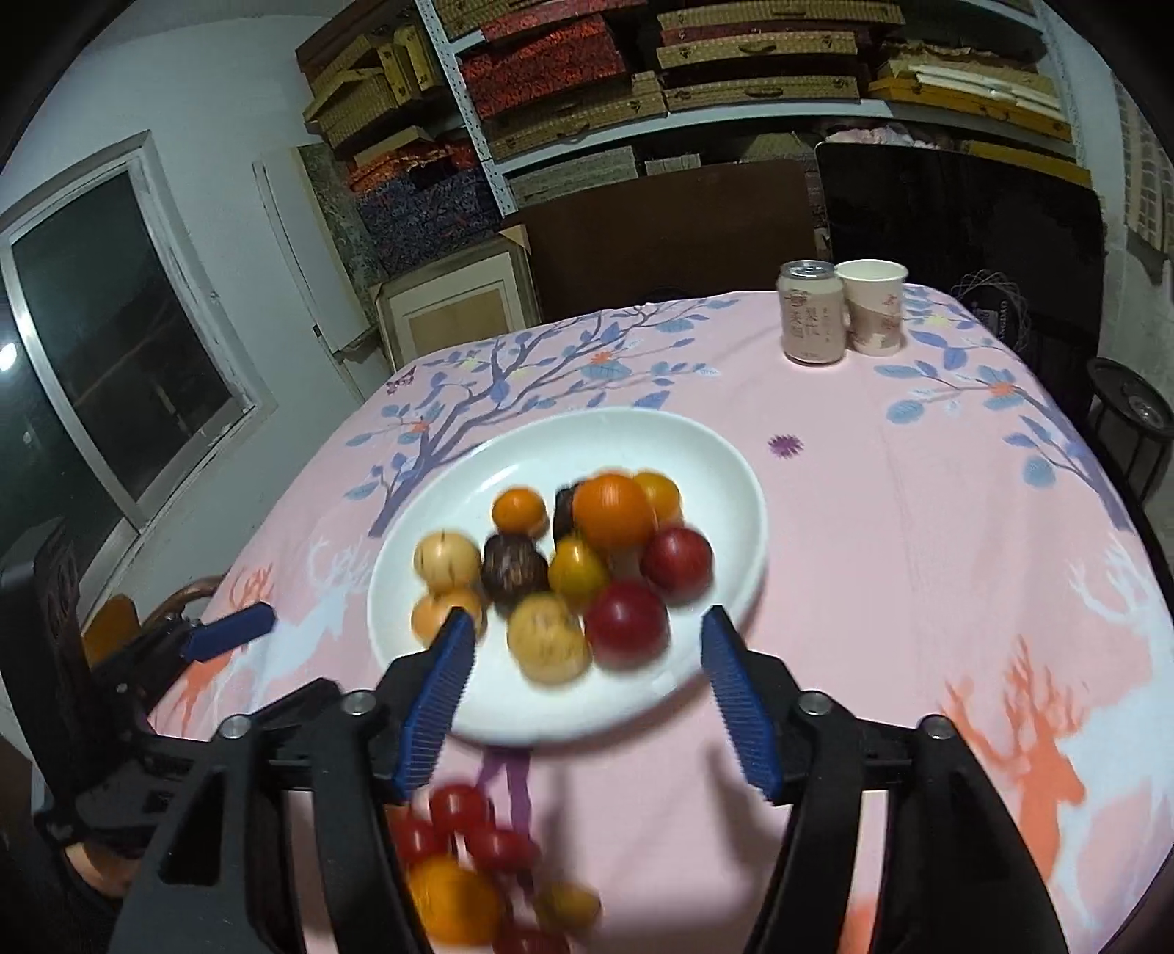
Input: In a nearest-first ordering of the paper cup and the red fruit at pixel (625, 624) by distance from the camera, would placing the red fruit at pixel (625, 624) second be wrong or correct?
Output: wrong
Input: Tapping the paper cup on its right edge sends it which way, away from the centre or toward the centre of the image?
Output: toward the centre
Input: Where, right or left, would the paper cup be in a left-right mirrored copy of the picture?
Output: left
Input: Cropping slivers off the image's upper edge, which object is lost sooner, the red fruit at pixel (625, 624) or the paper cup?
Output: the paper cup
